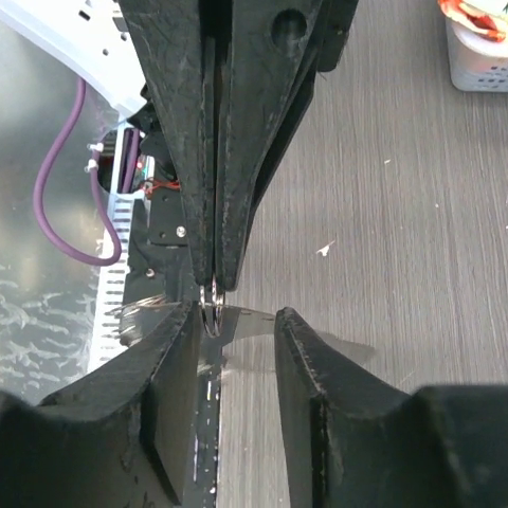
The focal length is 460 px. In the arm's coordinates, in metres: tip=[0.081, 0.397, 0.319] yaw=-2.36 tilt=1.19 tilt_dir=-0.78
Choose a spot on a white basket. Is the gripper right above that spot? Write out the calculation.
White basket: at (494, 68)
Going straight down, the gripper lands at: (246, 377)
Error right in the picture ≈ 0.244 m
Error up in the picture ≈ 0.286 m
Picture right, in the arm's axes = (cos(yaw), sin(yaw)) = (cos(-2.36), sin(-2.36)) = (-0.710, -0.704)
Picture up, in the arm's axes = (-sin(yaw), cos(yaw)) = (0.704, -0.710)
Move = error right · picture right + error up · picture up = 0.244 · (-0.710, -0.704) + 0.286 · (0.704, -0.710) = (0.028, -0.375) m
Goal = tip + move = (0.081, 0.397) + (0.028, -0.375) = (0.109, 0.022) m
Distance to move = √(0.028² + (-0.375)²) = 0.376 m
Lined up (within 0.02 m)? 0.376 ≥ 0.02, so no
